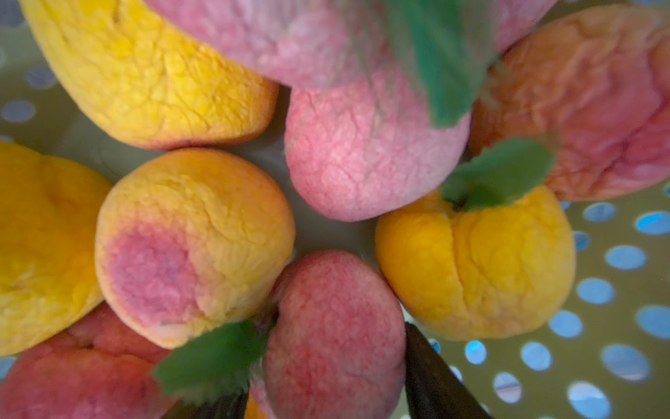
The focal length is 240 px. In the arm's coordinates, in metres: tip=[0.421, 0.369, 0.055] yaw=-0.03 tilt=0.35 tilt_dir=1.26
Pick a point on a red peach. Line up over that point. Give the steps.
Red peach: at (334, 325)
Going straight down, the gripper lands at: (329, 338)
Offset right in the image ≈ -0.002 m
Offset up in the image ≈ 0.021 m
Image right, in the arm's axes = (cos(yaw), sin(yaw)) = (cos(-0.03), sin(-0.03)) = (1.000, -0.030)
Image up, in the arm's axes = (-sin(yaw), cos(yaw)) = (0.030, 1.000)
Move = offset right × image right + offset up × image up = -0.002 × (1.000, -0.030) + 0.021 × (0.030, 1.000) = (-0.001, 0.021) m
Target = tip + move = (0.421, 0.369) + (-0.001, 0.021) = (0.420, 0.390) m
Distance to move = √((-0.001)² + 0.021²) = 0.021 m
Lined up before the move (within 0.02 m)? 0.021 ≥ 0.02, so no
